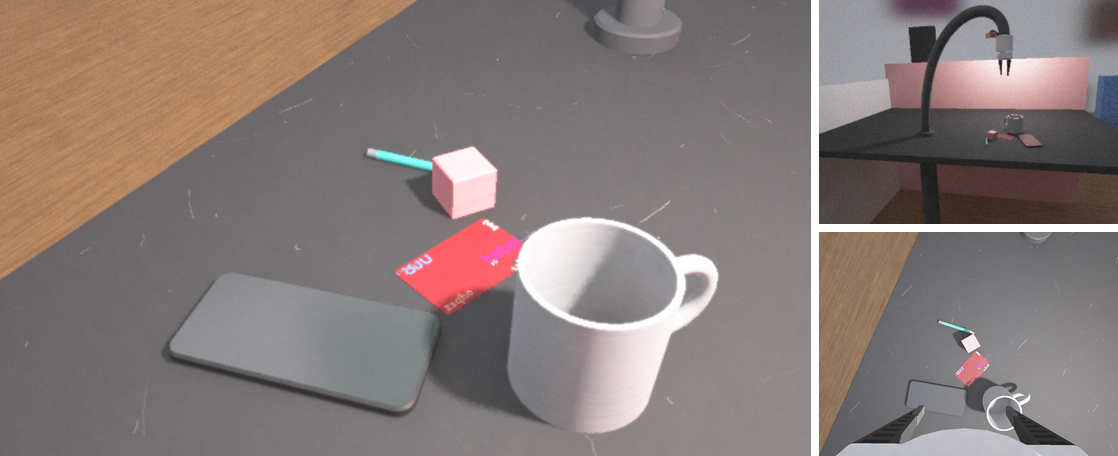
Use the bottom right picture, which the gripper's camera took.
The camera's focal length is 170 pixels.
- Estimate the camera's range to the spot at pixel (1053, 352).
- 46.5 cm.
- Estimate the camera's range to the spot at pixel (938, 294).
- 44.6 cm.
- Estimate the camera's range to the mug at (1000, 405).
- 46.0 cm.
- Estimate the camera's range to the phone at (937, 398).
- 44.8 cm.
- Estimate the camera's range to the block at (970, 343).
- 42.0 cm.
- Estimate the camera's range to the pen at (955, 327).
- 44.4 cm.
